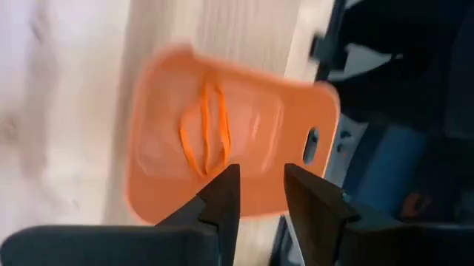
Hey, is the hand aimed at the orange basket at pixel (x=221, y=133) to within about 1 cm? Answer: Nope.
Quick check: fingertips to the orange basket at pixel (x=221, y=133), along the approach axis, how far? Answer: 9.4 cm.
